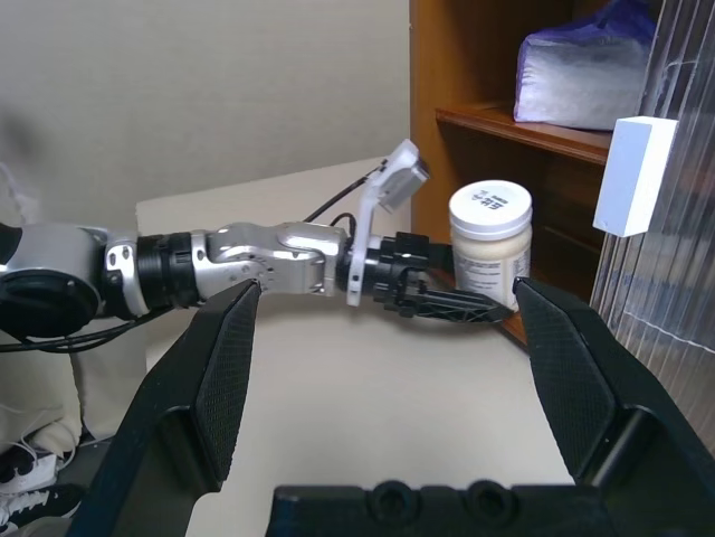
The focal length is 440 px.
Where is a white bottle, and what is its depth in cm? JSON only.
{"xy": [489, 212], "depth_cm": 30.6}
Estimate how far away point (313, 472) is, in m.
0.282
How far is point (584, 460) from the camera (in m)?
0.074
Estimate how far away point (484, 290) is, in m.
0.328
